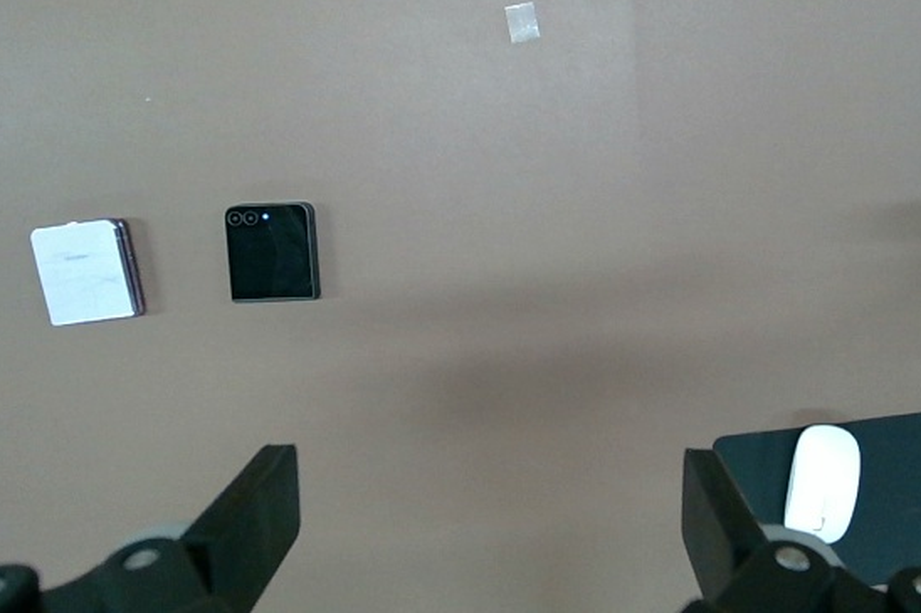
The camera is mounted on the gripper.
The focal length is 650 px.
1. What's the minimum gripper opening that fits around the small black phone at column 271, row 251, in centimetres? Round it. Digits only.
8
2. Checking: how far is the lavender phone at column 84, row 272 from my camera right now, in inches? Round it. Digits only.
22
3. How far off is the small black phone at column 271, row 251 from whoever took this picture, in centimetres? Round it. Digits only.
56
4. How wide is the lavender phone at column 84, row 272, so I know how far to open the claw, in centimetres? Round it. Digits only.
8
